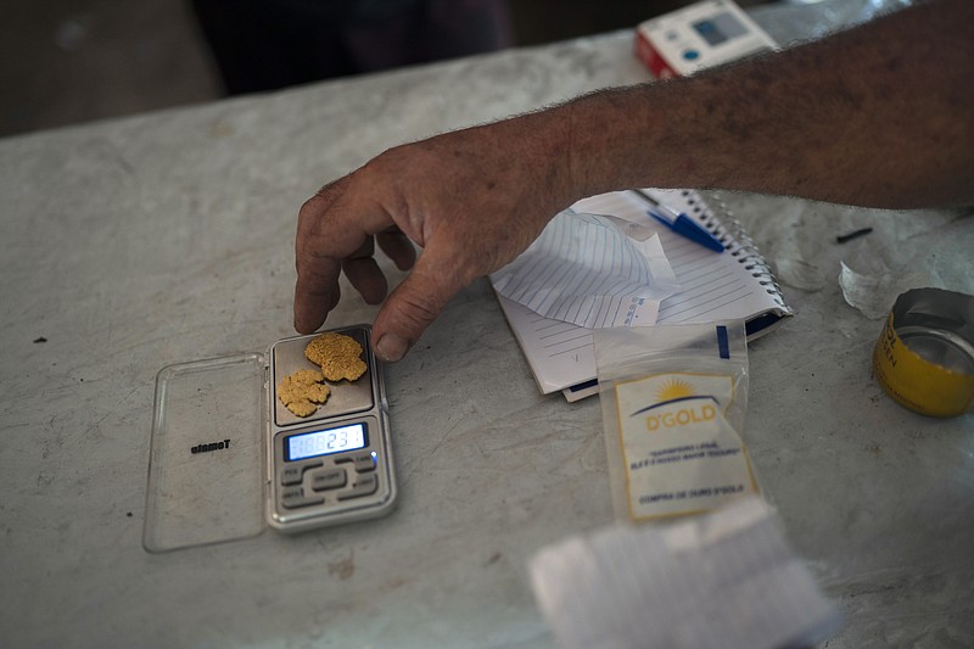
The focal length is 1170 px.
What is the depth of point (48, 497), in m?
0.627
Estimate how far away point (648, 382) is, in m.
0.629
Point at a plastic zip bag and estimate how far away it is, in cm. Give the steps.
Position in the image: (675, 418)
Edge pixels: (672, 325), (675, 515)
Size in pixels = sqrt((675 - 672)^2 + (515 - 325)^2) = 190 px
Actual size: about 10.1 cm
Distance from the camera = focal length * actual size / size in pixels = 1170 * 10.1 / 190 = 62.2 cm
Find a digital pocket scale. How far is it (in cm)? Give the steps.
Position in the image: (264, 449)
Edge pixels: (150, 471), (386, 425)
Size in pixels = sqrt((386 - 150)^2 + (471 - 425)^2) = 240 px
Actual size: about 12.9 cm
Distance from the camera = focal length * actual size / size in pixels = 1170 * 12.9 / 240 = 62.9 cm
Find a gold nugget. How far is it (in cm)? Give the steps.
Position in the image: (336, 356)
Edge pixels: (309, 342), (364, 371)
Size in pixels = sqrt((364 - 309)^2 + (371 - 342)^2) = 62 px
Actual size: about 3.5 cm
Distance from the camera = focal length * actual size / size in pixels = 1170 * 3.5 / 62 = 66.0 cm
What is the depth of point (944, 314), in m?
0.638
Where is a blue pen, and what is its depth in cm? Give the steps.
Position in the image: (679, 223)
Edge pixels: (632, 190), (722, 251)
Size in pixels = sqrt((722 - 632)^2 + (251 - 190)^2) = 109 px
Actual size: about 6.6 cm
Distance from the camera = focal length * actual size / size in pixels = 1170 * 6.6 / 109 = 70.8 cm
